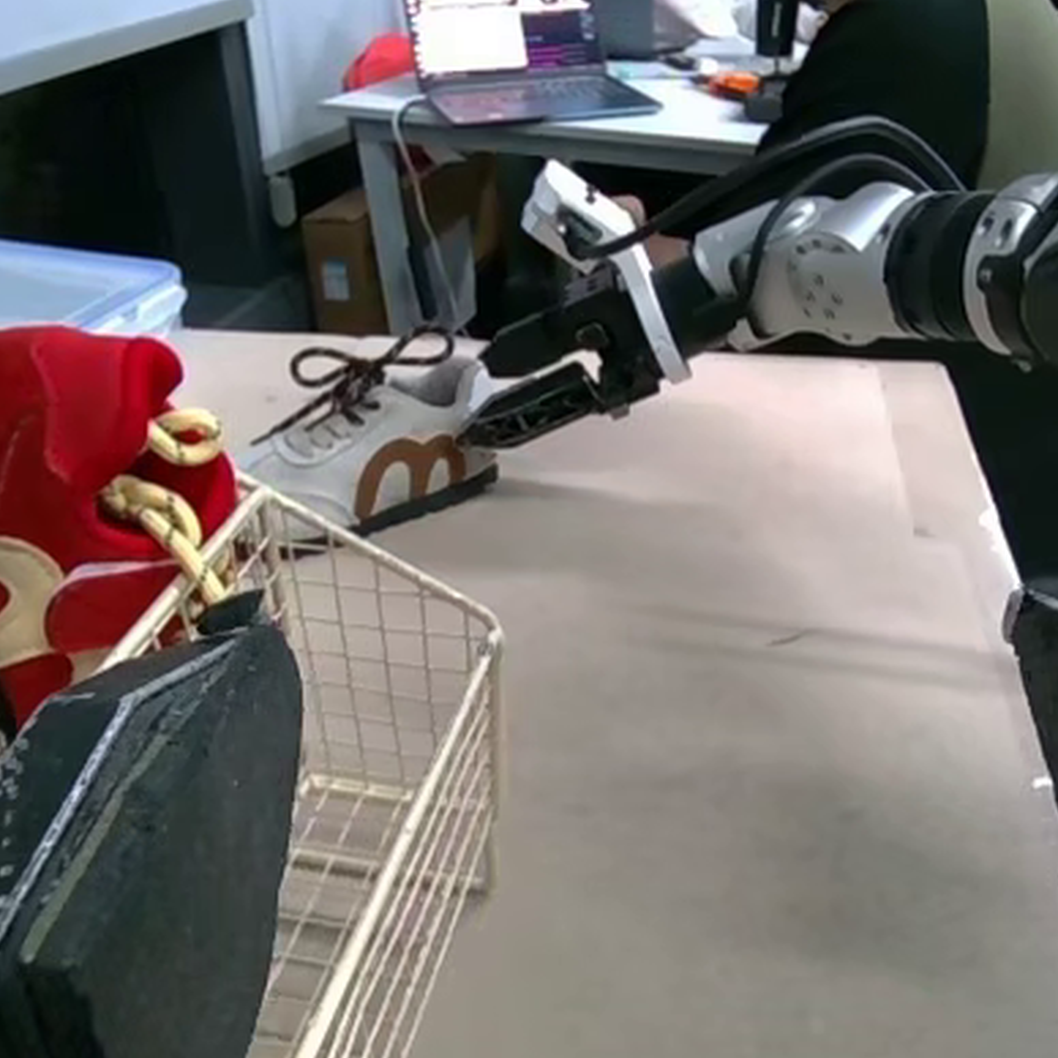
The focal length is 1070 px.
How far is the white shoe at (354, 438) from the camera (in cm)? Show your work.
Physical size ≈ 10.7 cm
Opposite edges: (247, 450), (464, 427)
Apparent size = √((464 − 247)² + (450 − 427)²) = 218 px
Distance from the camera = focal length × physical size / apparent size = 1070 × 10.7 / 218 = 52.5 cm
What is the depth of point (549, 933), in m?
0.34
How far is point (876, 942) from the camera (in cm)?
33.4
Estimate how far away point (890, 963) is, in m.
0.33
